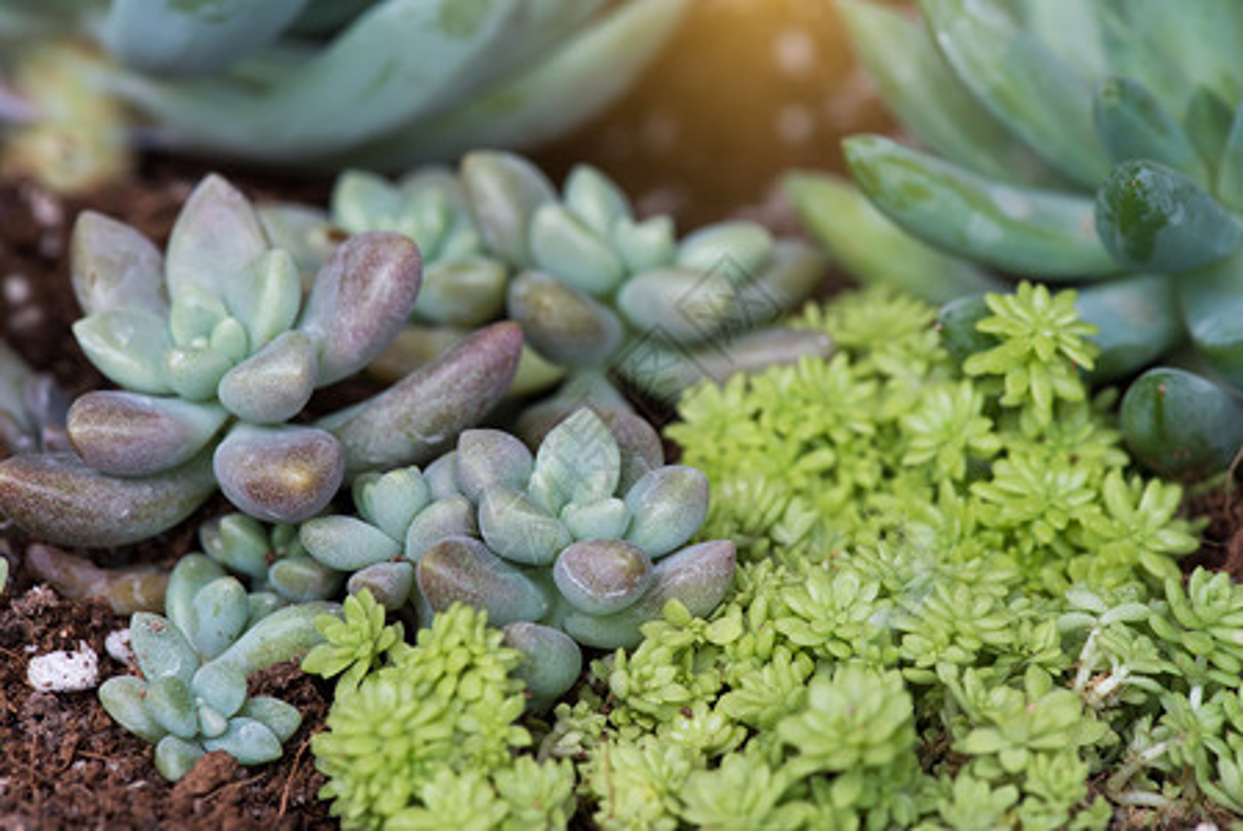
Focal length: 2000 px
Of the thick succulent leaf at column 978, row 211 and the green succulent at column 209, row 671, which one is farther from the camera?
The thick succulent leaf.

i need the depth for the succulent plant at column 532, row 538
20.2 centimetres.

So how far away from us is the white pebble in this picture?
20.9 centimetres.

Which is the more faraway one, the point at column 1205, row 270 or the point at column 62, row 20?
The point at column 62, row 20.

